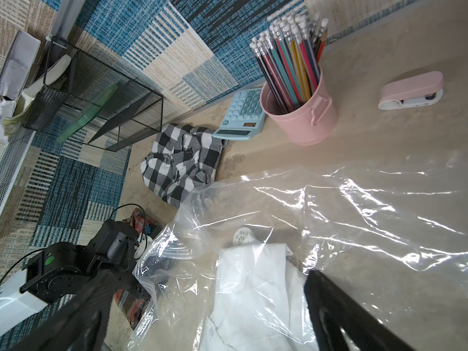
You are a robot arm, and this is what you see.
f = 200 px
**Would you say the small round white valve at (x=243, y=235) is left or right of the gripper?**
right

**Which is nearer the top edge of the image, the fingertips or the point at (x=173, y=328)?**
the fingertips

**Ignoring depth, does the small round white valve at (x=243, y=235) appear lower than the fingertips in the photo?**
no

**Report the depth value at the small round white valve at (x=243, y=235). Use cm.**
41.2cm

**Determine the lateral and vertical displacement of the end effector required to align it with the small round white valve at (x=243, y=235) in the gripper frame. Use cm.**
right by 6.9cm, then down by 20.4cm

